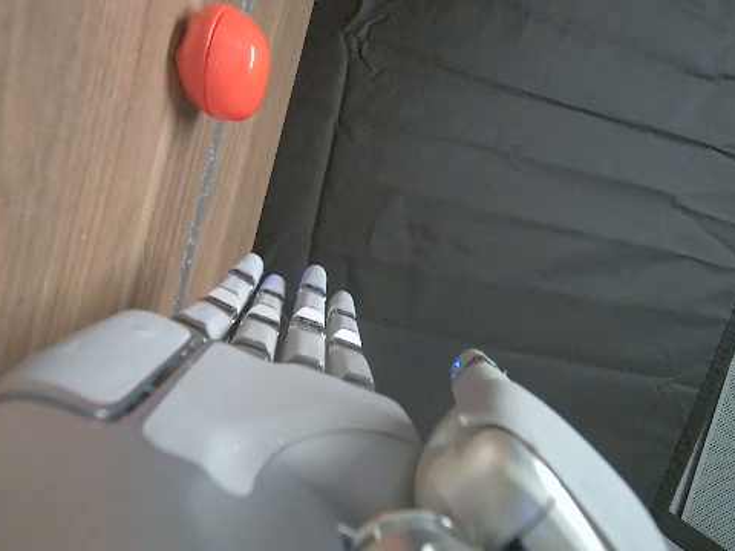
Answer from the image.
(1) Give me the depth of point (x=492, y=234). Use mm. No need to be exact.
Solution: 571 mm.
(2) What's the distance from my viewpoint to point (x=679, y=365)? Use mm. No need to be exact.
Solution: 665 mm.
(3) Camera distance of point (x=104, y=340)? Use mm. No need to be exact.
Solution: 61 mm.
(4) Quick one: depth of point (x=529, y=178)? Use mm. No need to be exact.
Solution: 571 mm.
(5) point (x=437, y=143) or point (x=196, y=383) nearer to camera
Solution: Point (x=196, y=383).
(6) At what distance from the camera does point (x=405, y=97) appear? Use mm. No need to be exact.
Solution: 532 mm.
